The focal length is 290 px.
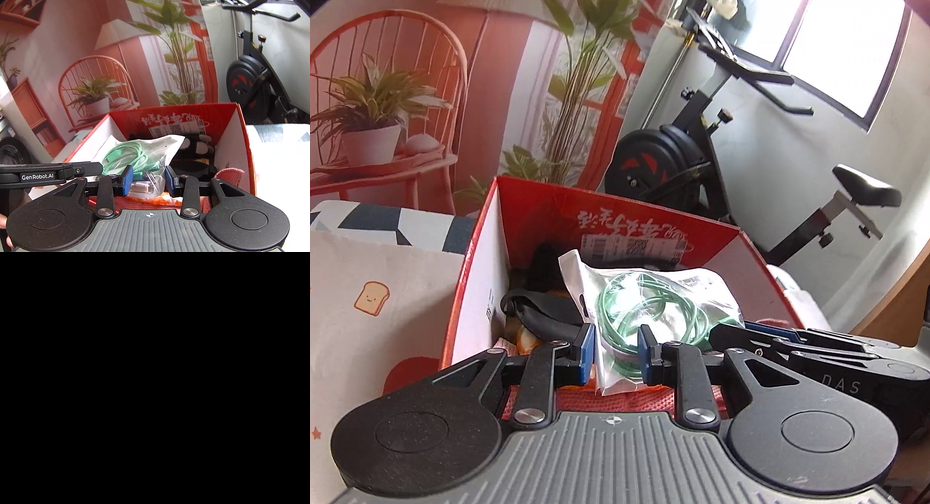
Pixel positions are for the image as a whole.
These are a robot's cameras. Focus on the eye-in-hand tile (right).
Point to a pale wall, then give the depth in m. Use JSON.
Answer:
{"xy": [814, 147], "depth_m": 0.871}

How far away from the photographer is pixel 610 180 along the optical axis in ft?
4.227

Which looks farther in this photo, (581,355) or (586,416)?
(581,355)

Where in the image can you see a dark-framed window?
(853, 51)

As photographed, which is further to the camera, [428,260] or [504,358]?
[428,260]

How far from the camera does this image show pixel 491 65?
49.0cm

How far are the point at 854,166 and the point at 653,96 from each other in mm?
976

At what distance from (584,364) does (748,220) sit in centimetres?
123.0

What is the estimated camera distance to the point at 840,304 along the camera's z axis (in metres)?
0.846

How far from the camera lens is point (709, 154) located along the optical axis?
95.7cm

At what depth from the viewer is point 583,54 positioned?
59.9 cm

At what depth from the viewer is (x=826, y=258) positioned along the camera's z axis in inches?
37.48

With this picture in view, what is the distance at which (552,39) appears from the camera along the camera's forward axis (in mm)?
524

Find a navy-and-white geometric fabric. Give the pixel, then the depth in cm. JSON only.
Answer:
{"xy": [380, 225], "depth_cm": 32.4}

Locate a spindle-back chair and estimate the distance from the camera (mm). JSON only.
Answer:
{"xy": [457, 61], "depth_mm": 432}

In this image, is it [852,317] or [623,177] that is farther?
[623,177]

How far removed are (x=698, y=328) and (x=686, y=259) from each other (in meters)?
0.195

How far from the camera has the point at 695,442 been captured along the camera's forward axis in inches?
2.00

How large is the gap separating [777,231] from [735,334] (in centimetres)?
108.2

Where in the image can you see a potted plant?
(368, 116)

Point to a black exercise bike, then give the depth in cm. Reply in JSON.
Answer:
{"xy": [697, 156], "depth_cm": 97.6}

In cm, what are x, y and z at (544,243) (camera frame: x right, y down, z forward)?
(-7.6, -1.9, 30.3)

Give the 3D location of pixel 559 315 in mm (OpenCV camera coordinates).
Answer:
(-49, 47, 247)
